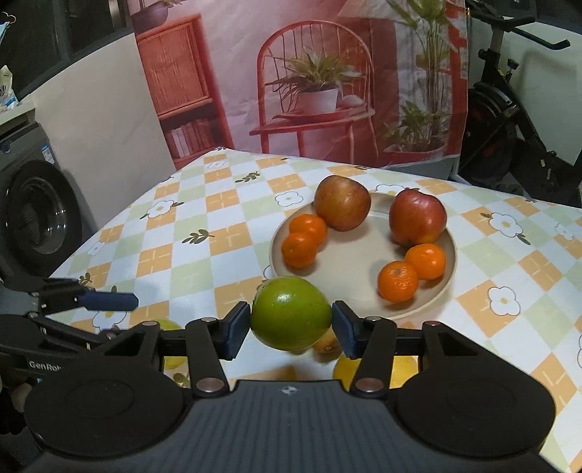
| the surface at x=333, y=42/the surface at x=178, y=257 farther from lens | surface at x=333, y=42 |
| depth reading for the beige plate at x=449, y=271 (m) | 0.226 |
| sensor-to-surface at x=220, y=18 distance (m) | 0.582 |
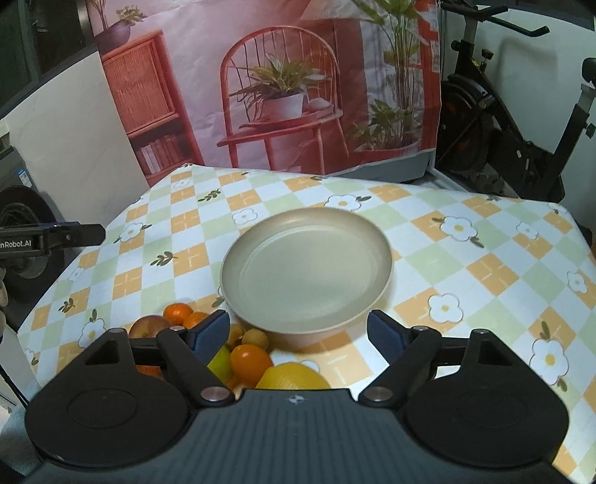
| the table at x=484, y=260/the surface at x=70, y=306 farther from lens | surface at x=70, y=306 |
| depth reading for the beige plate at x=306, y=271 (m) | 0.323 |
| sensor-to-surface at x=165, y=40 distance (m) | 0.581 |
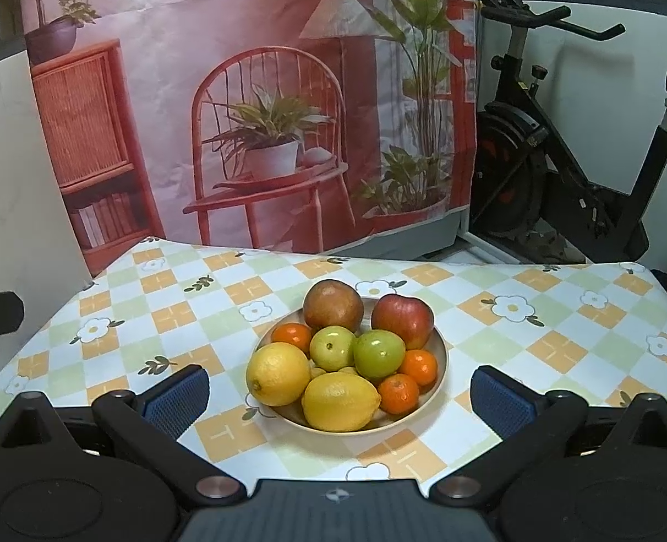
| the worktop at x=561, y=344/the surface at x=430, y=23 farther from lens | surface at x=430, y=23 |
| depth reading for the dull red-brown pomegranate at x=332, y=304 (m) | 0.423 |
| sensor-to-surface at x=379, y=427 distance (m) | 0.348 |
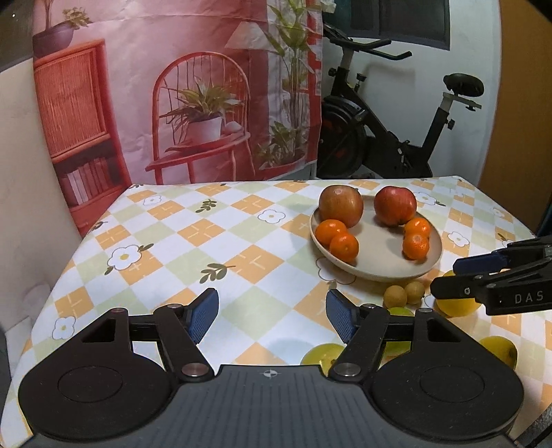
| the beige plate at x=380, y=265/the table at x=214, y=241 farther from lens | table |
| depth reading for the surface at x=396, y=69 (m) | 1.152 |
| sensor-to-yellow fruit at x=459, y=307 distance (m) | 0.211 |
